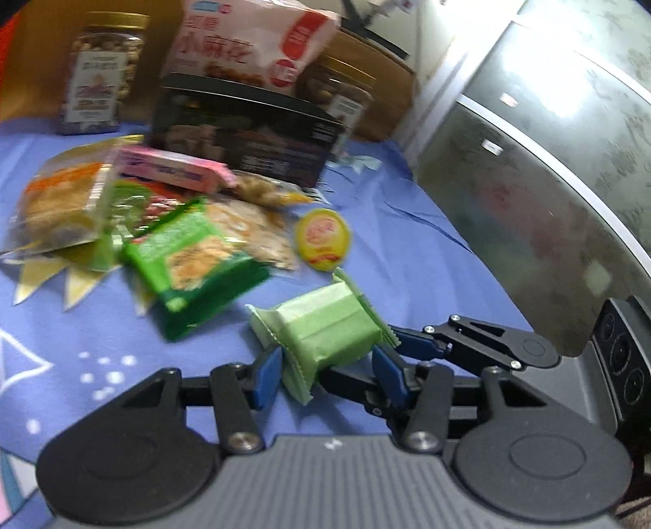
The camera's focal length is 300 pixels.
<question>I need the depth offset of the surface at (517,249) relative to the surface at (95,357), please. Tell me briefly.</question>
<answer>The range offset of the surface at (517,249) beyond the surface at (95,357) is 411mm.</answer>
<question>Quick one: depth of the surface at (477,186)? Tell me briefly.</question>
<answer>Along the camera's viewing axis, the surface at (477,186) is 569mm out.</answer>
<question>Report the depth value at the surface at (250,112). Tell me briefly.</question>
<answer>The z-distance from the camera to the surface at (250,112) is 253mm.</answer>
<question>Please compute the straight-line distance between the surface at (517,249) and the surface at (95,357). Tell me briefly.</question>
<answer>The direct distance between the surface at (517,249) and the surface at (95,357) works out to 644mm.</answer>
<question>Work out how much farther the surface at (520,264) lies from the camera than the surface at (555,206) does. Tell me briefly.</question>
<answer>Relative to the surface at (555,206), the surface at (520,264) is further back by 71mm.</answer>
